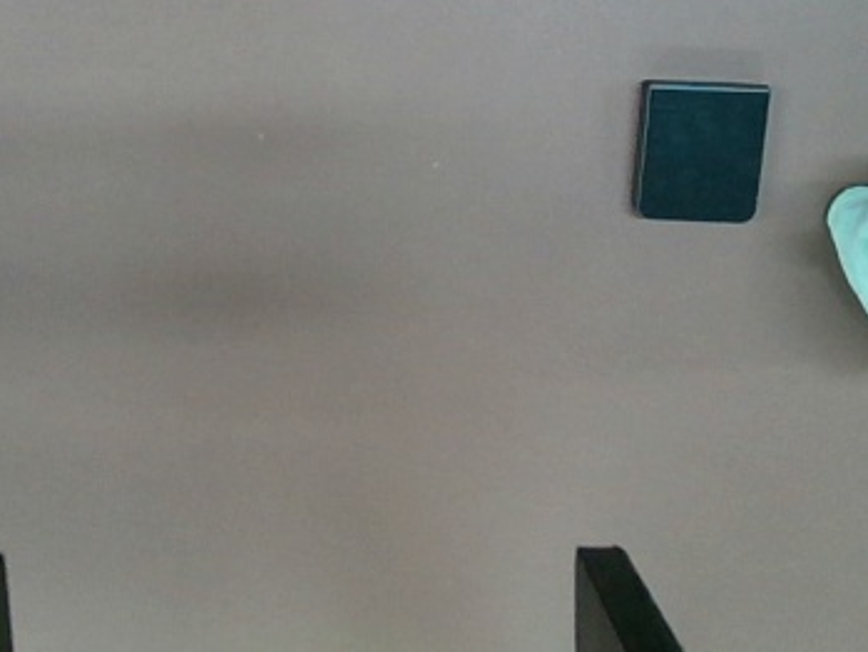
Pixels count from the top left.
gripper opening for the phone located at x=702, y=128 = 7.3 centimetres.
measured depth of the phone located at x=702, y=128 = 57.7 centimetres.
